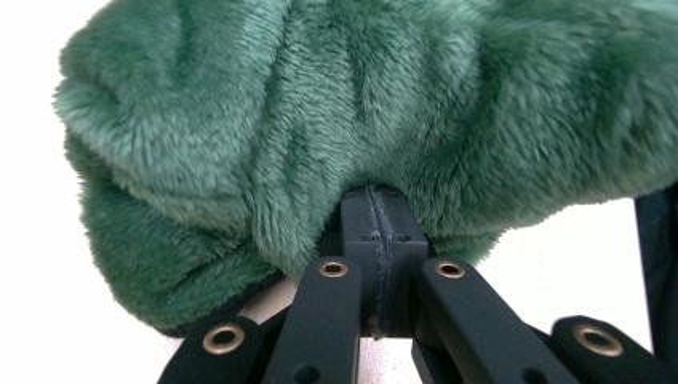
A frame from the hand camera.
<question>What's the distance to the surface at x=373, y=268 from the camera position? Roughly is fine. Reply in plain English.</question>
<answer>The camera sees the surface at x=373, y=268 at a depth of 8 cm.</answer>
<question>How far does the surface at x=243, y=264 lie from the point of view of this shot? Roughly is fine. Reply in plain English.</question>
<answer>In camera coordinates, the surface at x=243, y=264 has a depth of 9 cm.</answer>
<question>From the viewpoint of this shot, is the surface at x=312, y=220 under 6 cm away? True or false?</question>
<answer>false</answer>
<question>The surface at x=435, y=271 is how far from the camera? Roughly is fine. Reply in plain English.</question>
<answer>Relative to the camera, the surface at x=435, y=271 sits at a depth of 7 cm.</answer>
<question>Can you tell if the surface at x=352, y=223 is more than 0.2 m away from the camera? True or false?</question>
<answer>false</answer>
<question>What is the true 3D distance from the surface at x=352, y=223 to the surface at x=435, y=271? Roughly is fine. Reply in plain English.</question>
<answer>Measured point to point, the surface at x=352, y=223 and the surface at x=435, y=271 are 2 cm apart.</answer>
